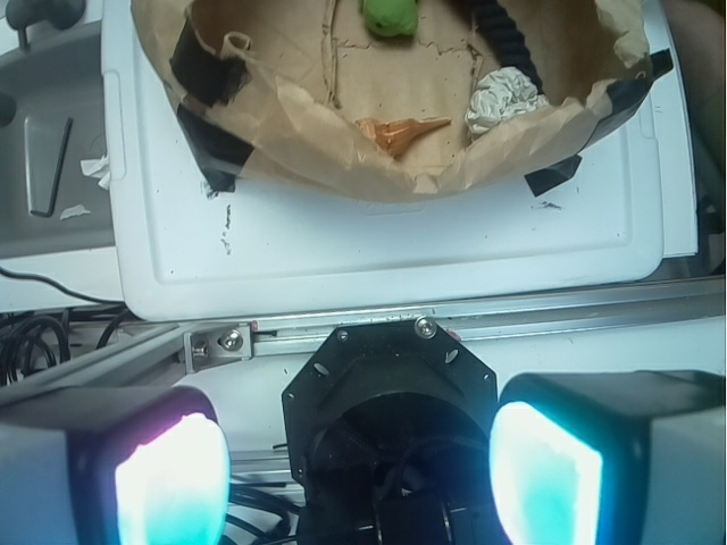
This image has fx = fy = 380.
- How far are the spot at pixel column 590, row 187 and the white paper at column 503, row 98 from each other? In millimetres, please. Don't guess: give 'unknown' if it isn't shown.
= 106
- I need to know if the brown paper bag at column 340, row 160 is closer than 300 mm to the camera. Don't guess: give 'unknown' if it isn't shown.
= yes
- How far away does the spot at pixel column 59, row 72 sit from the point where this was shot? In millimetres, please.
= 315
